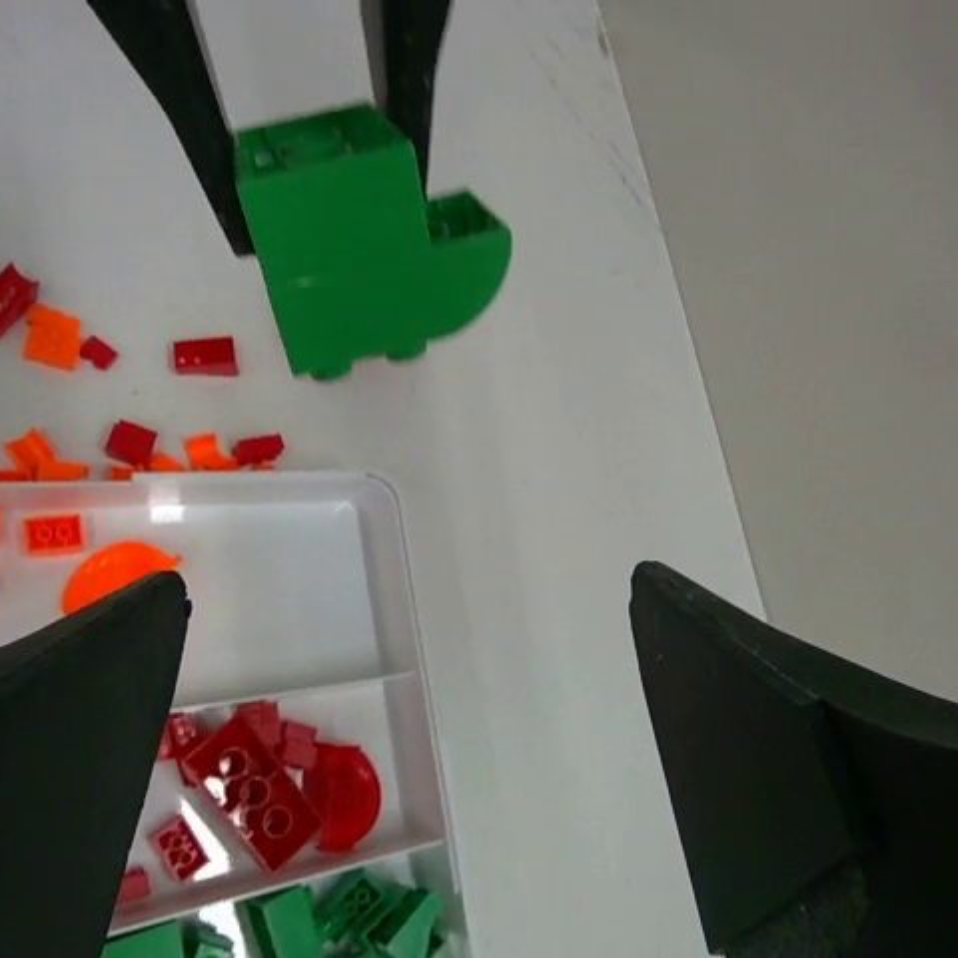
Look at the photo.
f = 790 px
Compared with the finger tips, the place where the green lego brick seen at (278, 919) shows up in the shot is lower.
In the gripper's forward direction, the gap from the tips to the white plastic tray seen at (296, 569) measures 152 millimeters.
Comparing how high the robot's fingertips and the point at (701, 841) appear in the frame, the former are higher.
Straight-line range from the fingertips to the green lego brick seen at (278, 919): 252 millimeters.
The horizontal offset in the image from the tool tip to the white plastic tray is 67 millimeters to the left.
